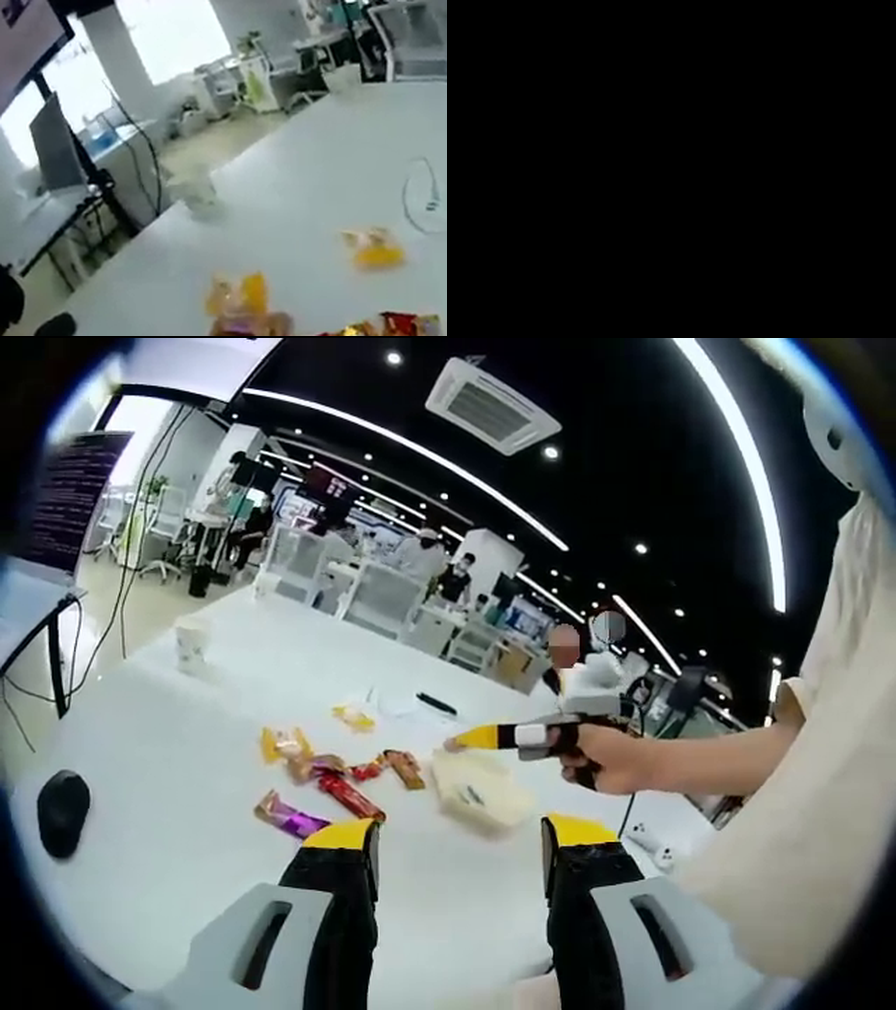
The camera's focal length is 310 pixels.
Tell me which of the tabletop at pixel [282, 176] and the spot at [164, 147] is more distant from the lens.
the spot at [164, 147]
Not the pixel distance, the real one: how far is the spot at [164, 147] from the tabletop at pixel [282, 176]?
approx. 4.33 meters
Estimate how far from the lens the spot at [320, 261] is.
approx. 0.35 meters
